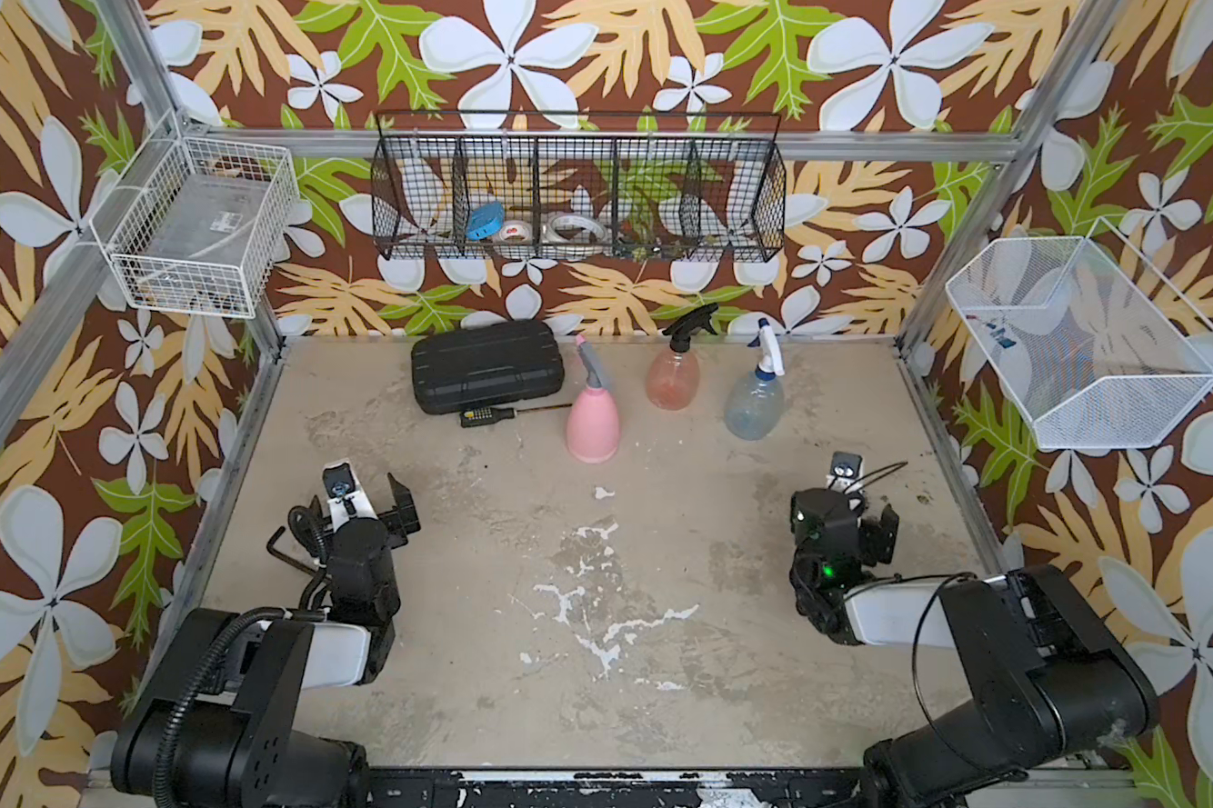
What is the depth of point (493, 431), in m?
1.096
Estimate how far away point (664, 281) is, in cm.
117.3
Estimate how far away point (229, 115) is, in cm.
93.8
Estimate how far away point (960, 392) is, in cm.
112.1
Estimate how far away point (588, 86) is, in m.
0.904
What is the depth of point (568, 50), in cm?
86.8
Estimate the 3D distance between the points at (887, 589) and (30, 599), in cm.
87.3
